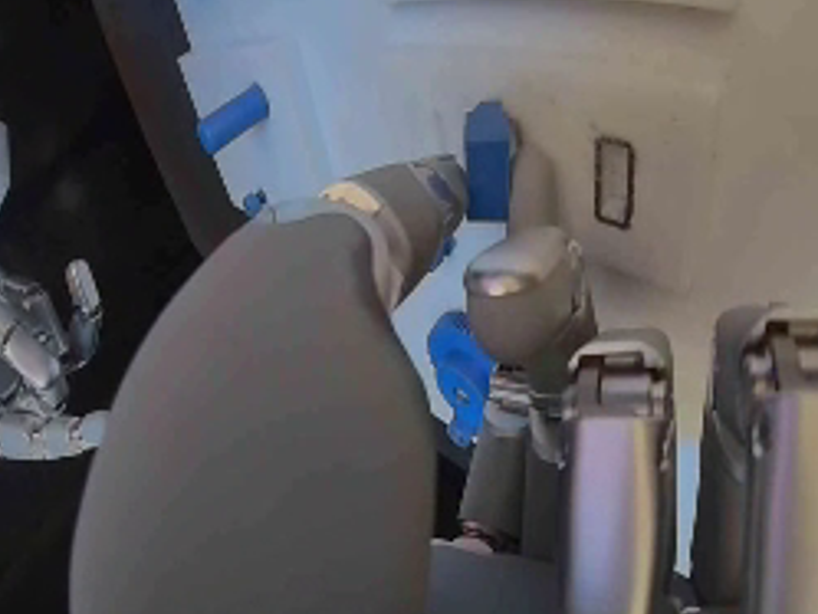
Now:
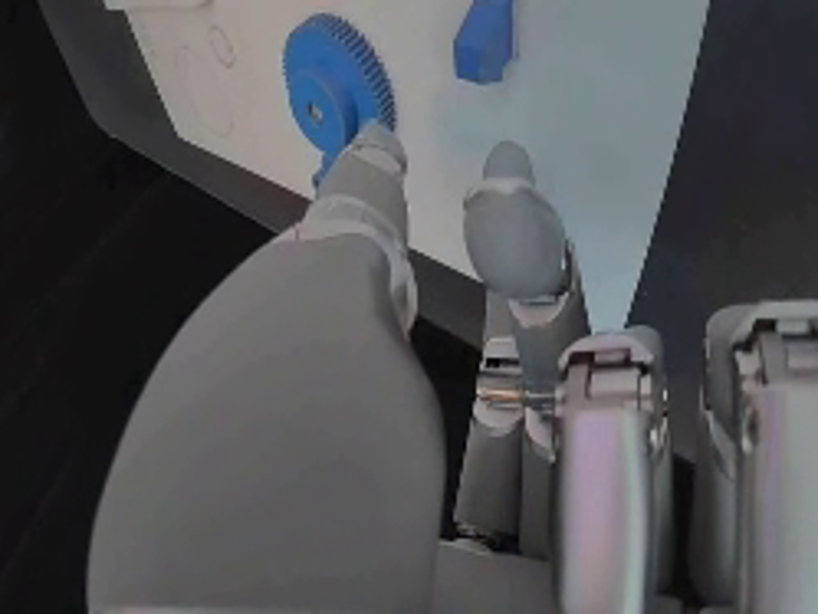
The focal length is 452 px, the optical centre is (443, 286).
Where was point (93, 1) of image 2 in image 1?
[206, 173]
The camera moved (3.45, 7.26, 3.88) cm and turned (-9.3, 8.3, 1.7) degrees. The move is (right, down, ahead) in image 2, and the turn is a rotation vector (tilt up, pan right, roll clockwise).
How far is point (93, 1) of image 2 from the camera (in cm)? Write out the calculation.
Match in image 1: (206, 173)
Lens distortion: too large to triangulate
Estimated depth: about 32.7 cm
